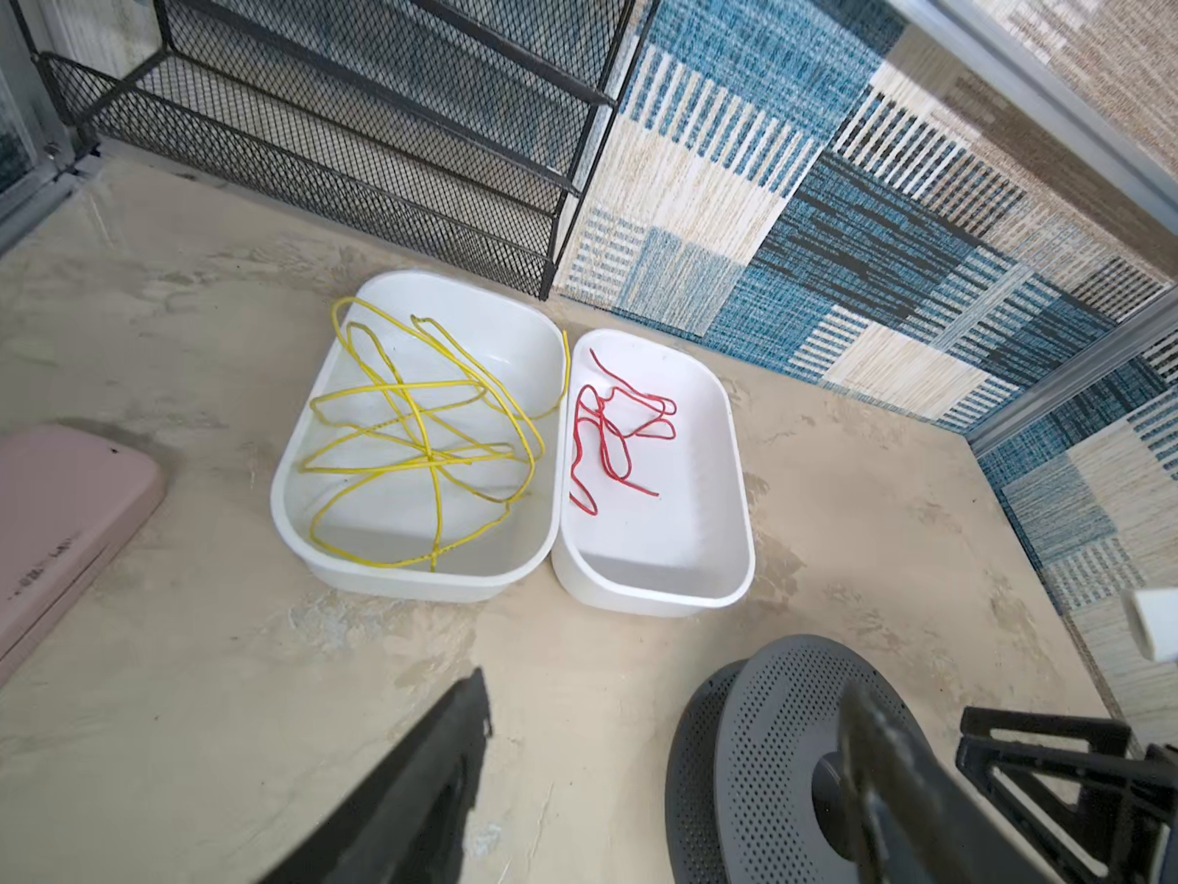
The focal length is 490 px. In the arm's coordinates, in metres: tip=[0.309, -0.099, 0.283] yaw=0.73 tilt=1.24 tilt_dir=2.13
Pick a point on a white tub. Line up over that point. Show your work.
White tub: at (411, 586)
Spot straight below the gripper: (439, 843)
Offset right in the picture ~ -0.053 m
Offset up in the picture ~ 0.107 m
Picture right, in the arm's axes = (cos(yaw), sin(yaw)) = (cos(0.73), sin(0.73)) = (0.745, 0.667)
Picture up, in the arm's axes = (-sin(yaw), cos(yaw)) = (-0.667, 0.745)
Move = offset right * picture right + offset up * picture up = -0.053 * (0.745, 0.667) + 0.107 * (-0.667, 0.745) = (-0.111, 0.044) m
Target = tip + move = (0.309, -0.099) + (-0.111, 0.044) = (0.198, -0.055) m
Distance to move = sqrt((-0.111)**2 + 0.044**2) = 0.119 m
Lined up to begin with (within 0.02 m)? 0.119 >= 0.02, so no
